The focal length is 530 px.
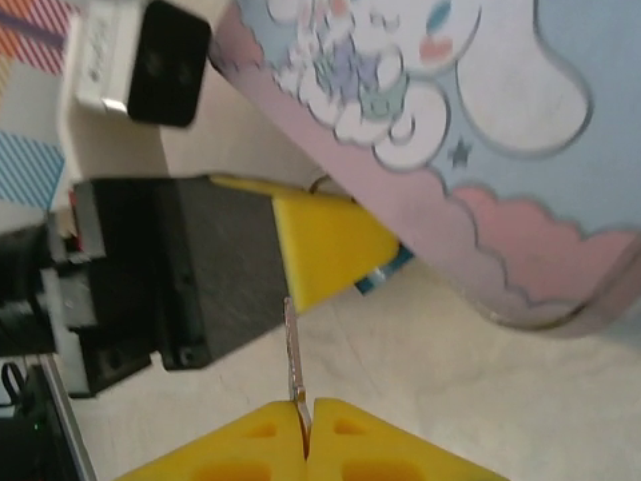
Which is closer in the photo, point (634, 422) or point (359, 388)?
point (634, 422)

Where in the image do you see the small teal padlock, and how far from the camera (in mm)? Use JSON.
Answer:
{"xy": [387, 267], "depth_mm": 168}

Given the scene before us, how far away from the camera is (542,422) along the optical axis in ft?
0.543

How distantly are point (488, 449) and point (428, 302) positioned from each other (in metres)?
0.055

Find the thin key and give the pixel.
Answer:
(294, 352)

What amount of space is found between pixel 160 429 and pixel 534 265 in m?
0.299

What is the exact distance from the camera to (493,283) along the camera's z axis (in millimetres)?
101

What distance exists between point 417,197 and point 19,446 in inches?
17.91

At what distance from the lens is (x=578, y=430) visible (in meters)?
0.158

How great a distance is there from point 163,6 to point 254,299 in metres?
0.101

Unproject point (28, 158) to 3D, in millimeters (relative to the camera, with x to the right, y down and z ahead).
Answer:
(-378, -106, 659)

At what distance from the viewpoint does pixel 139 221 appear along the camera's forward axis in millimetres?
167

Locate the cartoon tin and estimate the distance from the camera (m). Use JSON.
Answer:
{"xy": [569, 110], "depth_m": 0.095}

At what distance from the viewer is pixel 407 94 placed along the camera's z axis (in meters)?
0.122

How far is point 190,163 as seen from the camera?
1.235ft

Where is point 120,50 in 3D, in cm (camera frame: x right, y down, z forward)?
(-6.4, -6.1, 16.3)

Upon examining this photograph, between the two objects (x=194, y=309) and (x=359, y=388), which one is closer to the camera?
(x=194, y=309)

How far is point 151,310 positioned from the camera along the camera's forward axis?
6.81 inches

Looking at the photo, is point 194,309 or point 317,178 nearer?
point 194,309

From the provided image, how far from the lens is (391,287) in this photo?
219 mm
